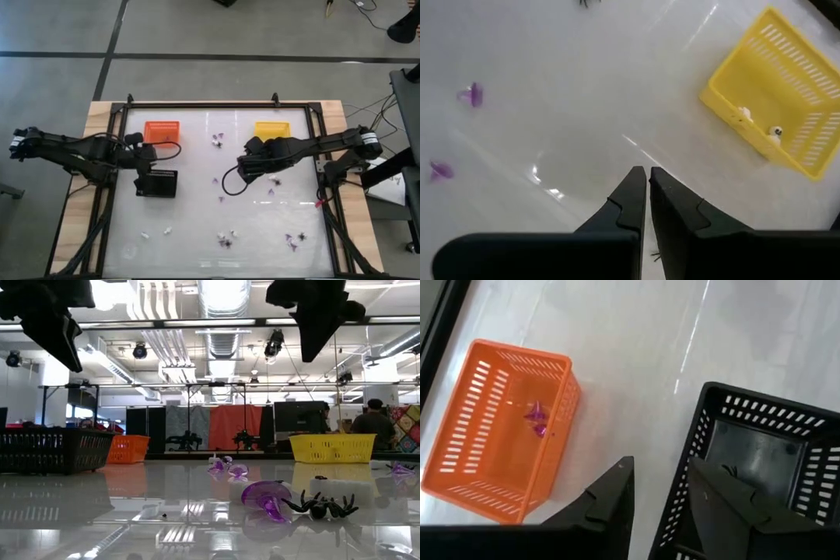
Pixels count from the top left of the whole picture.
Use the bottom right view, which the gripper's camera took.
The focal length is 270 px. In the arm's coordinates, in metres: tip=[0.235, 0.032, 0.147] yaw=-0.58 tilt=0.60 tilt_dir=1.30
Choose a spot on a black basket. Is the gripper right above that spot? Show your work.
Black basket: pixel (770, 469)
Spot straight below the gripper: (678, 475)
Error right in the picture ≈ 0.078 m
Error up in the picture ≈ 0.005 m
Picture right, in the arm's axes = (cos(yaw), sin(yaw)) = (cos(-0.58), sin(-0.58)) = (0.836, -0.548)
Picture up, in the arm's axes = (-sin(yaw), cos(yaw)) = (0.548, 0.836)
Move = error right × picture right + error up × picture up = 0.078 × (0.836, -0.548) + 0.005 × (0.548, 0.836) = (0.068, -0.039) m
Goal = tip + move = (0.235, 0.032) + (0.068, -0.039) = (0.303, -0.007) m
Length of the move = √(0.068² + (-0.039)²) = 0.078 m
Lined up (within 0.02 m)? 0.078 ≥ 0.02, so no
